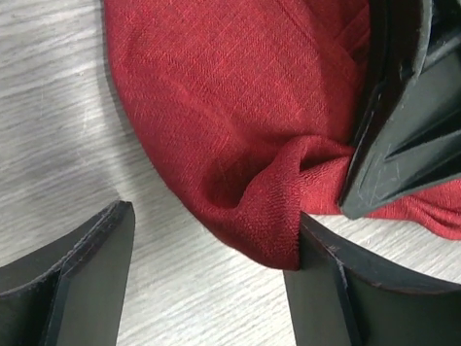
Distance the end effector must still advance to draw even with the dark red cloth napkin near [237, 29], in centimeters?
7.8 cm ahead.

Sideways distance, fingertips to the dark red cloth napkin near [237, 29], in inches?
Maybe 0.6 in to the right.

